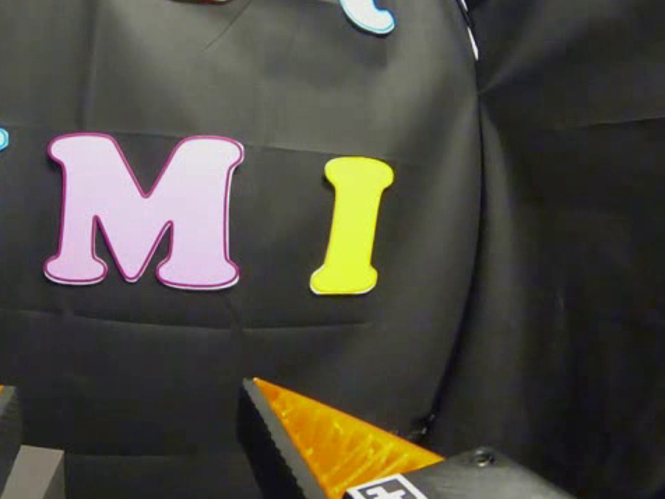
**At what distance from the camera does the spot at (x=440, y=281) appear, in millimetres? A rough figure will do. Reply in plain English.**
Around 1064 millimetres.

**Which is farther from the spot the photo was taken from, the spot at (x=296, y=125) or the spot at (x=521, y=193)? Reply in plain English.**
I'd go with the spot at (x=521, y=193).

**Camera distance of the spot at (x=175, y=119), in millimetres? A rough figure will do. Reply in plain English.**
Its depth is about 748 millimetres.

**Please tell me the depth of the spot at (x=484, y=246) as seen from the camera. (Unit: millimetres) A rough figure will do. Reply in plain English.**
Somewhere near 1097 millimetres.

**Is the spot at (x=271, y=287) nearer to the point the photo was taken from than the spot at (x=397, y=288)? Return a boolean.**
True

**What is the distance between the spot at (x=271, y=287) and the spot at (x=175, y=119), measured point to point, in millimetres? A rough figure will do. Reply in plain English.**
Close to 397 millimetres.

